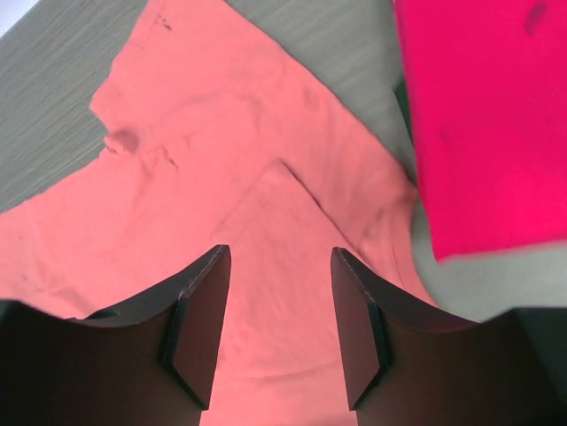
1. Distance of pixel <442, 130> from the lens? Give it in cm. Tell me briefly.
Around 21.0 cm.
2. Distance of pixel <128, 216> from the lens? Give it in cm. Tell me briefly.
Around 39.0 cm.
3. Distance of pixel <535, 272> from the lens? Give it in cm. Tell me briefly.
Around 25.3 cm.
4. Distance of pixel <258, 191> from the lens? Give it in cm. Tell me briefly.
Around 33.1 cm.
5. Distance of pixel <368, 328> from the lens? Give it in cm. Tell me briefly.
Around 8.1 cm.
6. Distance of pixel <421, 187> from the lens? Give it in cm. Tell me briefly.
Around 23.1 cm.
